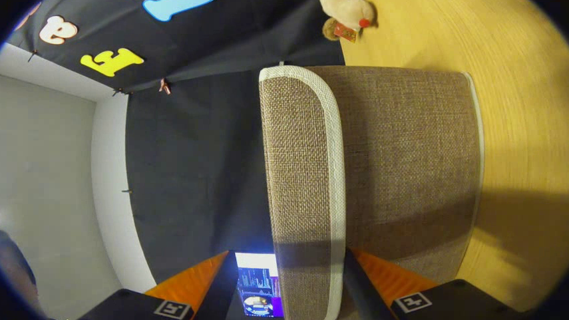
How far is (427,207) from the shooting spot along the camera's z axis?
130 mm

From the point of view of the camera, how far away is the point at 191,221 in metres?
1.202

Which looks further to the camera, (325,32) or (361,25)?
(325,32)

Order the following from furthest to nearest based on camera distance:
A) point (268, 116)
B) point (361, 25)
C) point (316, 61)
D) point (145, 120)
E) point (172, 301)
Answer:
point (145, 120), point (316, 61), point (361, 25), point (268, 116), point (172, 301)

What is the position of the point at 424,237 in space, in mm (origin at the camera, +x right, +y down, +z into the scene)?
(108, 68, 132)

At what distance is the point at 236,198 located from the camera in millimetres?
1120

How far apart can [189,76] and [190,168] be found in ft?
2.170

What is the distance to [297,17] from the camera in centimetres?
70.5

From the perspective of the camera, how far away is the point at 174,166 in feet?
4.073

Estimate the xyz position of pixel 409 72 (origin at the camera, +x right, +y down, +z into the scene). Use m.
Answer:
(0.084, -0.069, 0.120)

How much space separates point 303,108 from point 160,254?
1688mm

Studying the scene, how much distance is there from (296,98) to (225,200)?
1113 millimetres

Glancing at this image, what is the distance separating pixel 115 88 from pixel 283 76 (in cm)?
185.5

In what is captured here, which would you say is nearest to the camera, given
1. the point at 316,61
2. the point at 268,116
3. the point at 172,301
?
the point at 172,301

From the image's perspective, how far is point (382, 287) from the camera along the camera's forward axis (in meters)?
0.082

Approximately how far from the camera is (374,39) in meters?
0.326

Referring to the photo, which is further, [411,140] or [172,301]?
[411,140]

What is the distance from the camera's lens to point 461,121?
0.119 metres

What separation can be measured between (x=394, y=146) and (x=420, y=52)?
180mm

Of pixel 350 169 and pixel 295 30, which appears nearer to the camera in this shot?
pixel 350 169

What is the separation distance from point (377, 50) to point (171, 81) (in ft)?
4.499

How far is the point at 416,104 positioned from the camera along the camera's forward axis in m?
0.122

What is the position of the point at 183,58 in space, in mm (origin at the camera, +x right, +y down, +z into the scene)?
(-564, -651, 997)
